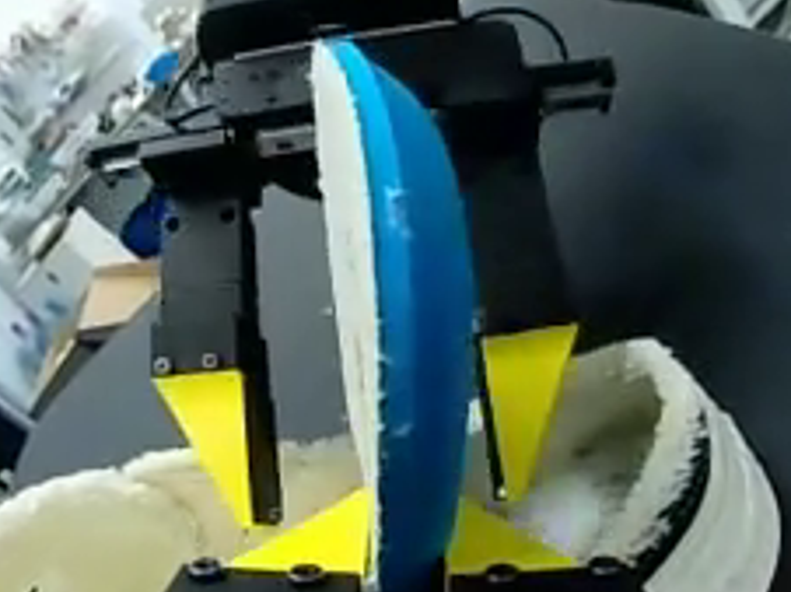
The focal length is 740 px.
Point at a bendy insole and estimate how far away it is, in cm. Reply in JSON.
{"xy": [397, 246], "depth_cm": 7.2}
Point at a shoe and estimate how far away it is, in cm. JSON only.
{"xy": [638, 415], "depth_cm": 16.6}
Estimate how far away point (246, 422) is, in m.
0.15
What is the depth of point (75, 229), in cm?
348.9
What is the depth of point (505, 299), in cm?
16.4
